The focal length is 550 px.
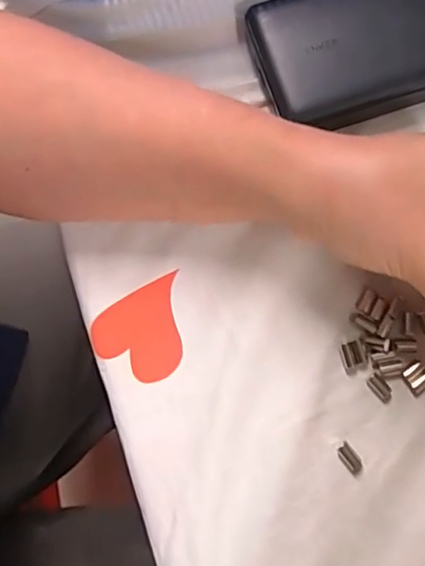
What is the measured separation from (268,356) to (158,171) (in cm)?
9.7

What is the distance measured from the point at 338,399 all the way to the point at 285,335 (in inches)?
1.45

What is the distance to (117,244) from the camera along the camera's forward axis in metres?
0.277

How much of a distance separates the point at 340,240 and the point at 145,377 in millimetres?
111

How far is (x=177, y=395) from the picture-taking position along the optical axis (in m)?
0.264

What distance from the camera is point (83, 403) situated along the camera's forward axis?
0.496 meters

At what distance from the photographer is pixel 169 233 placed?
275 millimetres

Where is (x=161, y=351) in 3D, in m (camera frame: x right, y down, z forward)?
(-0.022, 0.030, 0.269)

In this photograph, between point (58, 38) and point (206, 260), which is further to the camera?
point (206, 260)

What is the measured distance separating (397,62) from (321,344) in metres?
0.144

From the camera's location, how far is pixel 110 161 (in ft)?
0.754

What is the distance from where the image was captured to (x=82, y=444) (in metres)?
0.530

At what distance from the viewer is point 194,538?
25.6cm

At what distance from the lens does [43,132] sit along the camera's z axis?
0.227 metres

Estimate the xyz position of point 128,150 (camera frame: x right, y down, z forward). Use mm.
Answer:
(-34, -55, 226)

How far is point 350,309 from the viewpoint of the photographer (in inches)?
10.31

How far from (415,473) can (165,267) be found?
146 mm

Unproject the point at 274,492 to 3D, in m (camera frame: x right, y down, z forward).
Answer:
(0.028, 0.088, 0.256)

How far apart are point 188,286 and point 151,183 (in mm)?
58

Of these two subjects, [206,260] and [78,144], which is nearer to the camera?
[78,144]

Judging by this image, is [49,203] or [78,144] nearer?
[78,144]
